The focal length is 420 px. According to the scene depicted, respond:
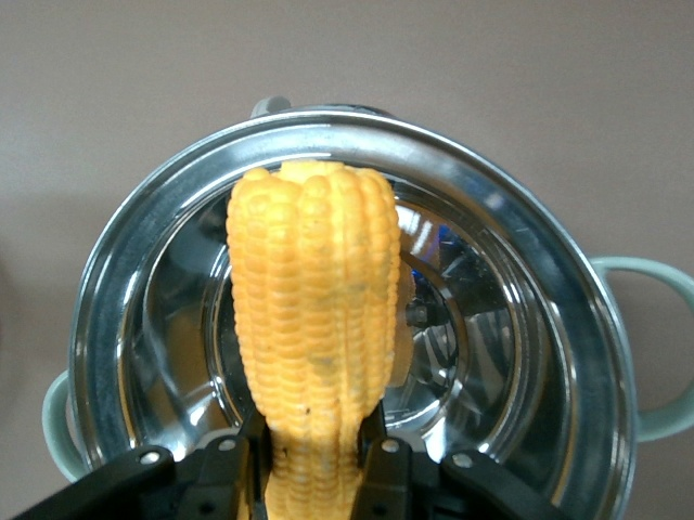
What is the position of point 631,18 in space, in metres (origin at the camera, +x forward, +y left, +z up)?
(0.245, -0.166, 0.143)

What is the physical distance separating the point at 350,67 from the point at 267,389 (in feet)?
0.756

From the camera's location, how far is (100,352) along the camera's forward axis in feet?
0.614

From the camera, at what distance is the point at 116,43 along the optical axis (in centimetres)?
32.4

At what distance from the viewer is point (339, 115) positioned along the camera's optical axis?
0.165 metres

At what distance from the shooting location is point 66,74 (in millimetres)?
336

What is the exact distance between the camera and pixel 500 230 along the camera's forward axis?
159 mm

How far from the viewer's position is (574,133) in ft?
0.844

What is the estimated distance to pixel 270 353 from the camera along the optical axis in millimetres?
133

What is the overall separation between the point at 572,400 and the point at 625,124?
18.8 cm

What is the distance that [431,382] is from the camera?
10.59 inches

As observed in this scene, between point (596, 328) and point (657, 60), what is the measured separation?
0.663 feet

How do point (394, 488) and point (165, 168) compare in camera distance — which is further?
point (165, 168)

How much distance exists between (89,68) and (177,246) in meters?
0.242

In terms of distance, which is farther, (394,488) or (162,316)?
(162,316)

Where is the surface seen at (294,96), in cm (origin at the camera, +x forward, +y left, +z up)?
(29.5, 3.9, 11.6)

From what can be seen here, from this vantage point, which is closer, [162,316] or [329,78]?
[162,316]
